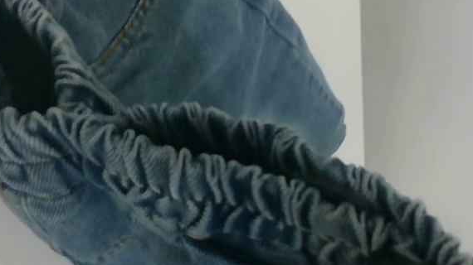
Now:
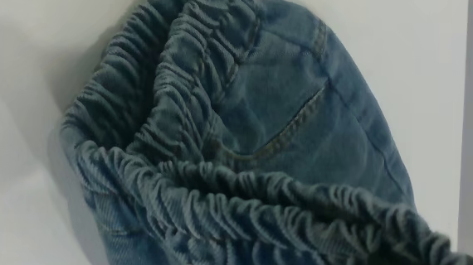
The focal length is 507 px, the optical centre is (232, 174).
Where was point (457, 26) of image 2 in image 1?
out of view
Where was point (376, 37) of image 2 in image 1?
out of view
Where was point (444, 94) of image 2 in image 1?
out of view
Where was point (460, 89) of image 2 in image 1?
out of view
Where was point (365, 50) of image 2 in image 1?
out of view
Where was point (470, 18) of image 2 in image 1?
out of view
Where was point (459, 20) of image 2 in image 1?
out of view
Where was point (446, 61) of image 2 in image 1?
out of view
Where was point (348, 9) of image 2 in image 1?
out of view
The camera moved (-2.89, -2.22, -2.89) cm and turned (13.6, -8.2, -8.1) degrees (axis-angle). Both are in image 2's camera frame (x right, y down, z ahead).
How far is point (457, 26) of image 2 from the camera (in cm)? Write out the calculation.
Same point in image 1: out of view, so can't triangulate
Depth by eye ≈ 44.8 cm
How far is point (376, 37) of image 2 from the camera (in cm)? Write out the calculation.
Same point in image 1: out of view, so can't triangulate
Depth by eye ≈ 36.3 cm
